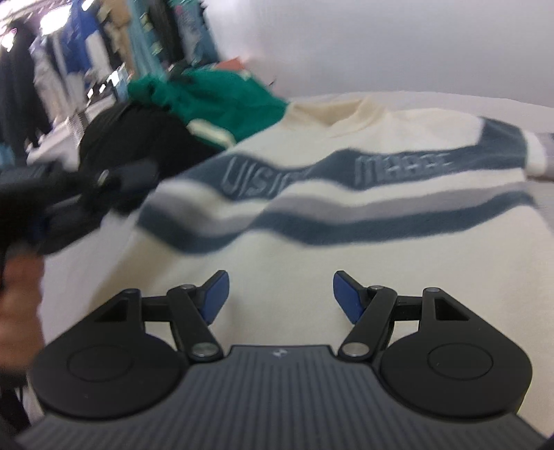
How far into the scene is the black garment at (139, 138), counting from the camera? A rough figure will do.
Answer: ~16 inches
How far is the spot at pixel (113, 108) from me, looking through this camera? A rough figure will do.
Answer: ~16 inches
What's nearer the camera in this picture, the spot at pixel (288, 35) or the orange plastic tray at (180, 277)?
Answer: not in frame
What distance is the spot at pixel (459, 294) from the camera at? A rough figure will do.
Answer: ~5 inches
